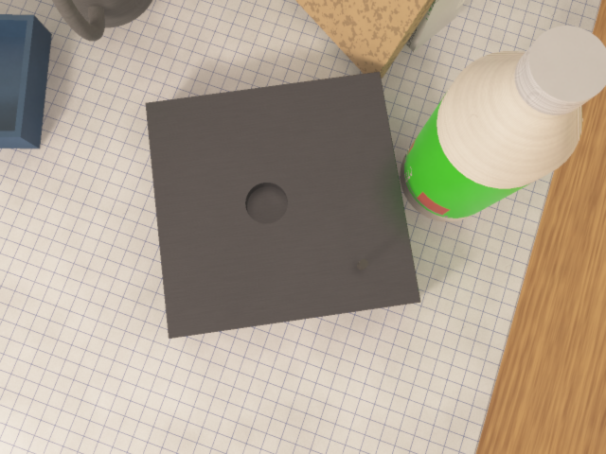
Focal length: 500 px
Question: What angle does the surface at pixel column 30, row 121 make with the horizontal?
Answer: Approximately 90 degrees.

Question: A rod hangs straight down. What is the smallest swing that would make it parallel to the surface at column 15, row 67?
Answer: Approximately 90 degrees.

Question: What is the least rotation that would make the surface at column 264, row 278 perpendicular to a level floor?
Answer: Approximately 90 degrees.

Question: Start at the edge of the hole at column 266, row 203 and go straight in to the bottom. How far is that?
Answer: Approximately 1.0 cm.

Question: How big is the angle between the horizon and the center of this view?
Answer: Approximately 81 degrees.

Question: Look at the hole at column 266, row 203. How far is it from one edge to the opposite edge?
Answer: Approximately 2.7 cm.

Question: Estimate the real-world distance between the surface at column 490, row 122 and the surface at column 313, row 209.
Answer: Approximately 12.7 cm.

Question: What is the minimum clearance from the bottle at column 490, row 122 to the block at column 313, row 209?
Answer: Approximately 0.7 cm.

